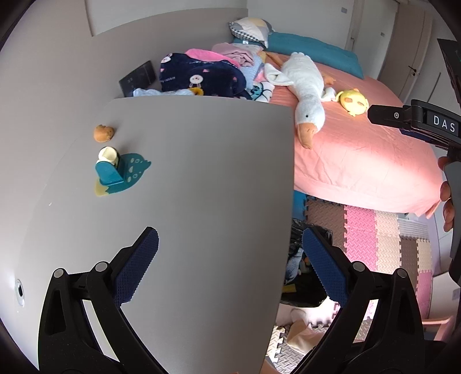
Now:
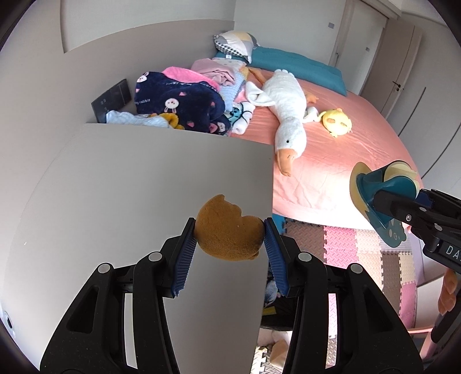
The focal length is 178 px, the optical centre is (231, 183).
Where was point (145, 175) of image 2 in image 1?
[177, 130]
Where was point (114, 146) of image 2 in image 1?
[146, 112]
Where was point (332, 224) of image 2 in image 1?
[352, 204]
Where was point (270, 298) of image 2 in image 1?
[291, 275]
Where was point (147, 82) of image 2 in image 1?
[171, 62]
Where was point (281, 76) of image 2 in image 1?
[297, 58]
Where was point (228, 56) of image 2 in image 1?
[244, 42]
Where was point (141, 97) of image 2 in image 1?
[166, 76]
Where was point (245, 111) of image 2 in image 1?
[265, 89]
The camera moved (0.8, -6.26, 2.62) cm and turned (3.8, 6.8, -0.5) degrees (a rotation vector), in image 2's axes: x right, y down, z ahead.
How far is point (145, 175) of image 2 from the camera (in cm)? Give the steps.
Same point in image 1: (177, 130)
Lens distortion: too large to triangulate
Depth ≈ 26.2 cm
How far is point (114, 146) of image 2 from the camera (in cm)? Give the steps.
Same point in image 1: (146, 112)
Lens distortion: too large to triangulate
Depth ≈ 29.5 cm
